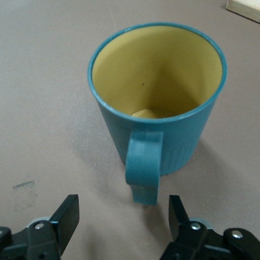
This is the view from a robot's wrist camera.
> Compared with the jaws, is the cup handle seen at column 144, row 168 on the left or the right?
right
